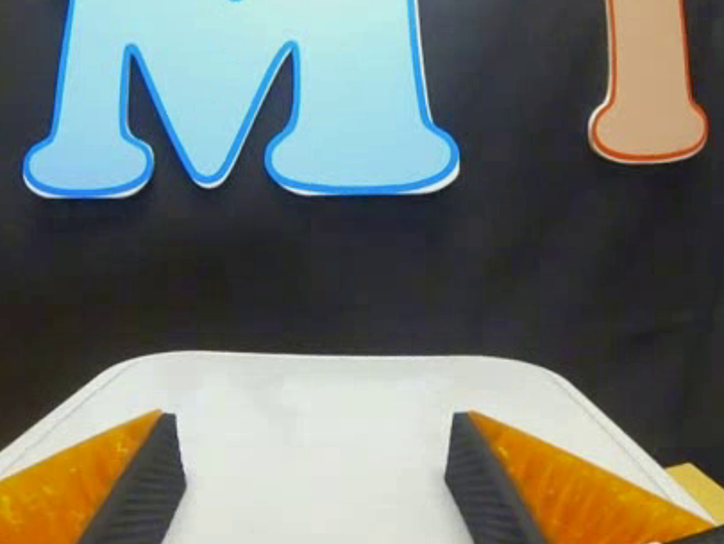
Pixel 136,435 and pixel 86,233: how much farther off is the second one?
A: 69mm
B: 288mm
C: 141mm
B
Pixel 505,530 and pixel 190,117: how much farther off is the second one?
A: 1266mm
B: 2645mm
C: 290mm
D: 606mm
C
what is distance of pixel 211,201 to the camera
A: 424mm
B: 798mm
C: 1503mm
A
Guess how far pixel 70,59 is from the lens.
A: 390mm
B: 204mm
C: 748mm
A
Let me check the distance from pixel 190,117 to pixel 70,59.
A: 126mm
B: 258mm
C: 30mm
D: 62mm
A
